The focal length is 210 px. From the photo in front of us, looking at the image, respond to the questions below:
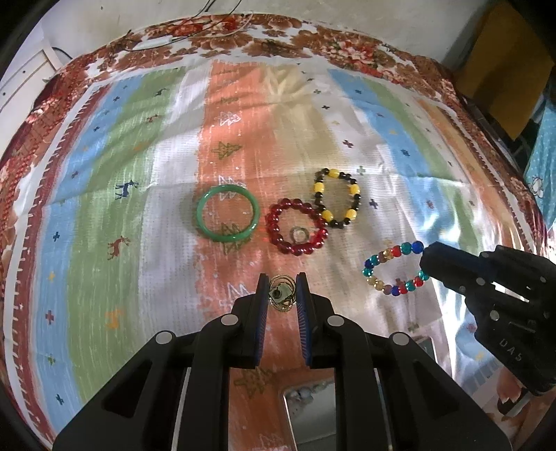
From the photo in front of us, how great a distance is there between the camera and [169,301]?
180mm

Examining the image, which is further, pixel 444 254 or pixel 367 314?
pixel 367 314

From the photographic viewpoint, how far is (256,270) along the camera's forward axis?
215mm

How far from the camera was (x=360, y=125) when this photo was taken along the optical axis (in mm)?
350

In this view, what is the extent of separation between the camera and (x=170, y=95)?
316 millimetres

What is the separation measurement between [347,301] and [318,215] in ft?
0.347

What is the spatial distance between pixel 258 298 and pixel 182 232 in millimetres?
158

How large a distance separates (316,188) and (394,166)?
16.7 centimetres

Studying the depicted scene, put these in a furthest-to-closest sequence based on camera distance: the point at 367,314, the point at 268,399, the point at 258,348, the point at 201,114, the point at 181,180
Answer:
the point at 201,114 → the point at 181,180 → the point at 367,314 → the point at 268,399 → the point at 258,348

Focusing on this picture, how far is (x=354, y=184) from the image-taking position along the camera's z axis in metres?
0.277

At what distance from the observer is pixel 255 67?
0.401 m

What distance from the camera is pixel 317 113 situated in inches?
13.68

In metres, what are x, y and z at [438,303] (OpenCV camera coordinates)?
(0.209, 0.099, 0.217)

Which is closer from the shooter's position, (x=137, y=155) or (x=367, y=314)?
(x=367, y=314)

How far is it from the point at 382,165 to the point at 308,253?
0.202 metres

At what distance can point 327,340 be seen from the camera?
0.070 m

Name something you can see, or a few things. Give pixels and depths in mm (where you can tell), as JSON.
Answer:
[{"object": "red bead bracelet", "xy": [295, 231]}, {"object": "multicoloured bead bracelet", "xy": [391, 269]}, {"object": "green bangle", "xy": [228, 218]}, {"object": "square stone", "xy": [280, 294], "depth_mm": 121}]

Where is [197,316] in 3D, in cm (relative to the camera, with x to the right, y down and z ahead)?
(-8.0, 8.3, 18.0)
